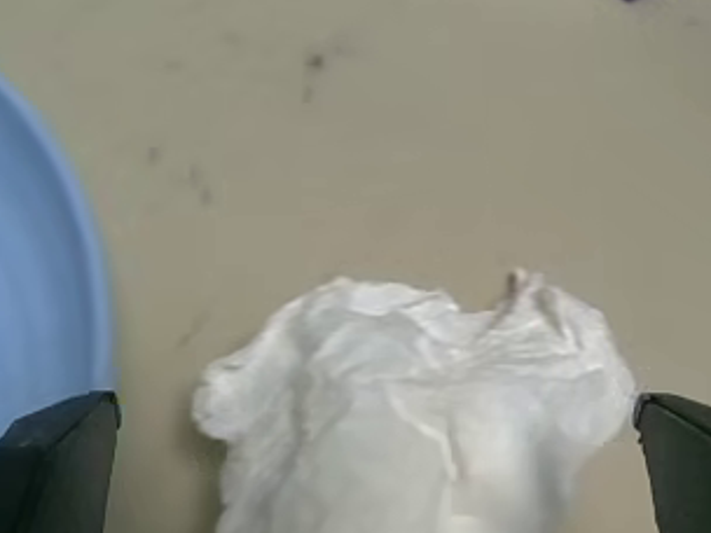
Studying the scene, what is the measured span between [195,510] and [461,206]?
0.094 m

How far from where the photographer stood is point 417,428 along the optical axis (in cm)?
14.4

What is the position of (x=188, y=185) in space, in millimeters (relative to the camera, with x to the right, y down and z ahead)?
(-38, -18, 212)

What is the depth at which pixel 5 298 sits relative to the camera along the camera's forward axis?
6.50 inches

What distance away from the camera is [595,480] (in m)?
0.180

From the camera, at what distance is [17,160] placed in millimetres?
175

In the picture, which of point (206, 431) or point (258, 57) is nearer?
point (206, 431)

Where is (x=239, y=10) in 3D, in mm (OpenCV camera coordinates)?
(-30, -66, 247)

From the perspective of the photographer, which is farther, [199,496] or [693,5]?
[693,5]

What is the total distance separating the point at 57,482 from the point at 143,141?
0.442 feet

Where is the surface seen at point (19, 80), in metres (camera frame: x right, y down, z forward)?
(-0.081, -0.045, 0.225)

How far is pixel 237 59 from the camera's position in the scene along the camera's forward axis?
0.237 metres

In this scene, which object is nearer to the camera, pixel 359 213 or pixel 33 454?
pixel 33 454

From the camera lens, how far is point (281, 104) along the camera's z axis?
229 millimetres

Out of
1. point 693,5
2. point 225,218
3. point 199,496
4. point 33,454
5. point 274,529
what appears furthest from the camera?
point 693,5

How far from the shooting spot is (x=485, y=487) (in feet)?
0.468

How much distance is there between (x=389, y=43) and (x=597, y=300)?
0.290ft

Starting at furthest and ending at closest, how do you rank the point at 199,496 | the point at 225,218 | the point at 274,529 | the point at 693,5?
1. the point at 693,5
2. the point at 225,218
3. the point at 199,496
4. the point at 274,529

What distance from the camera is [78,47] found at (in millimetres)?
233

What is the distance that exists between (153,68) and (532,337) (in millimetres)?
123

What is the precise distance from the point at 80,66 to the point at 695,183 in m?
0.152

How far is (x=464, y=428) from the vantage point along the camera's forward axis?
0.477ft

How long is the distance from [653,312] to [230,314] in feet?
0.304
